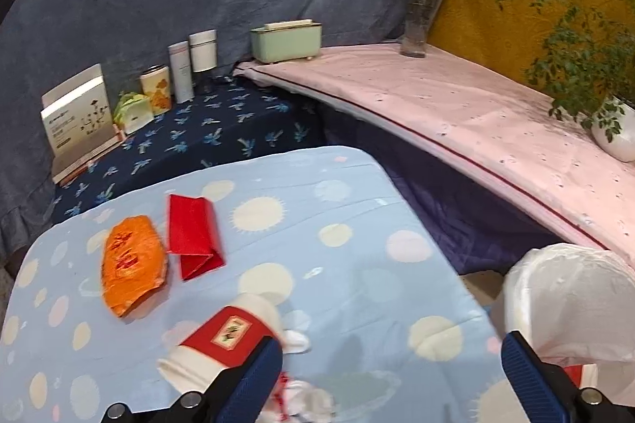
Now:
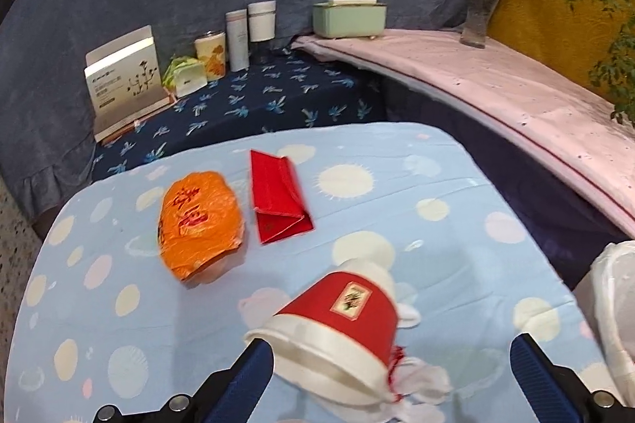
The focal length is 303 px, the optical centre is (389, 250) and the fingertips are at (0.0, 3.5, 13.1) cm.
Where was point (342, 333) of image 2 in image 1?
[219, 362]
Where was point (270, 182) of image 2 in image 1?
[184, 224]
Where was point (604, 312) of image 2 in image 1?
[516, 325]
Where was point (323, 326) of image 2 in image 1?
[205, 356]
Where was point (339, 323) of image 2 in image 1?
[218, 353]
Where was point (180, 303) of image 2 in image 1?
[119, 337]
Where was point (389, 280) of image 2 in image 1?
[272, 311]
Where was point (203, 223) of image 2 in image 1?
[134, 265]
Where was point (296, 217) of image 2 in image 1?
[205, 256]
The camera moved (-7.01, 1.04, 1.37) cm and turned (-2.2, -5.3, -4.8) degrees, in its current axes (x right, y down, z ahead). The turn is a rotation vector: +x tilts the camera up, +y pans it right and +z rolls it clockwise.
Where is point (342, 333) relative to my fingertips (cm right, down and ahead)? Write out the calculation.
In image 1: (219, 362)
Lens distortion: too large to triangulate
Estimated depth ~ 15.3 cm
Right of the camera = (x - centre x) * depth / focal length = (342 - 389) * 15.3 / 303 = -2.4 cm
Down from the camera = (y - centre y) * depth / focal length = (333 - 250) * 15.3 / 303 = 4.2 cm
Offset = (right, down, depth) - fingertips = (-2.4, 4.2, 15.3) - (0.0, 3.5, 13.1) = (-2.4, 0.7, 2.2) cm
Between the fingers? no
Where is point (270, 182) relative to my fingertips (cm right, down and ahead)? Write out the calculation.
In image 1: (184, 224)
Lens distortion: too large to triangulate
Estimated depth ~ 25.2 cm
Right of the camera ~ -10.6 cm
Down from the camera ~ -6.1 cm
Offset = (right, down, depth) - fingertips = (-10.6, -6.1, 25.2) - (0.0, 3.5, 13.1) = (-10.6, -9.6, 12.1) cm
Between the fingers? no
